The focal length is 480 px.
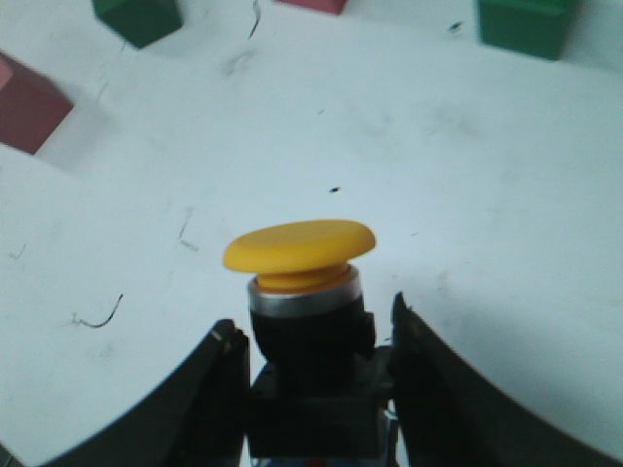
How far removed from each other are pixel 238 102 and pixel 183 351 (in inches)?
7.30

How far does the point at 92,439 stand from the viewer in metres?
0.070

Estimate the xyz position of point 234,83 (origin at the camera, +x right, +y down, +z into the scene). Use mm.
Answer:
(-57, -107, 369)

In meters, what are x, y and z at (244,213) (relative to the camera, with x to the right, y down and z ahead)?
(-0.045, -0.006, 0.340)

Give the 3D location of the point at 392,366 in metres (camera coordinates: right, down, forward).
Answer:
(0.020, 0.033, 0.111)

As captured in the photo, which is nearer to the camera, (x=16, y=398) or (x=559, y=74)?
(x=559, y=74)

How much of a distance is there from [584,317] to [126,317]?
0.296m

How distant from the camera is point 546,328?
26.3 centimetres

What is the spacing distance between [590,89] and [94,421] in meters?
0.388

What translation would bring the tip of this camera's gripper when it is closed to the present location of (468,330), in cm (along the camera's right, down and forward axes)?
(8.9, 3.0, 15.9)

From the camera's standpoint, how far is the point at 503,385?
0.264 meters

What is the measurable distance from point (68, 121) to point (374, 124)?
26.8cm

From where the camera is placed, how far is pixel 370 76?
0.333 m

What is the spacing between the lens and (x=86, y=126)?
40.8 centimetres

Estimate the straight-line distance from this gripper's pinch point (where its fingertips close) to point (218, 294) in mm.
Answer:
225

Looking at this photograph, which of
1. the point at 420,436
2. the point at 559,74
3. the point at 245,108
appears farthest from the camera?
the point at 245,108

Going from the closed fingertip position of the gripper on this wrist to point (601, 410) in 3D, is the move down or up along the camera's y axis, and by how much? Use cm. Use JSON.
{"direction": "down", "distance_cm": 6.4}

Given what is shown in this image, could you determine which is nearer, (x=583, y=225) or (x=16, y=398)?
(x=583, y=225)

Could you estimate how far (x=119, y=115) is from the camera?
1.311 ft

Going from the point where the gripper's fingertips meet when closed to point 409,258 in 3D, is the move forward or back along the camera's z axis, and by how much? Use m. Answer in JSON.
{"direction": "forward", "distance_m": 0.179}

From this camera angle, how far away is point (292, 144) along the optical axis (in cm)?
34.0

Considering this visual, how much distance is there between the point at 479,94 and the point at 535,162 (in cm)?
5.6

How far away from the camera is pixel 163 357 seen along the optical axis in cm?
33.4

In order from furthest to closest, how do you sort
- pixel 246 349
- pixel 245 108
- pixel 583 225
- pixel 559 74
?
1. pixel 245 108
2. pixel 559 74
3. pixel 583 225
4. pixel 246 349

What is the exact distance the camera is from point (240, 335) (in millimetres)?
108

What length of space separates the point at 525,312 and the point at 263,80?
23.9cm

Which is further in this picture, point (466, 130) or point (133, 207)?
point (133, 207)
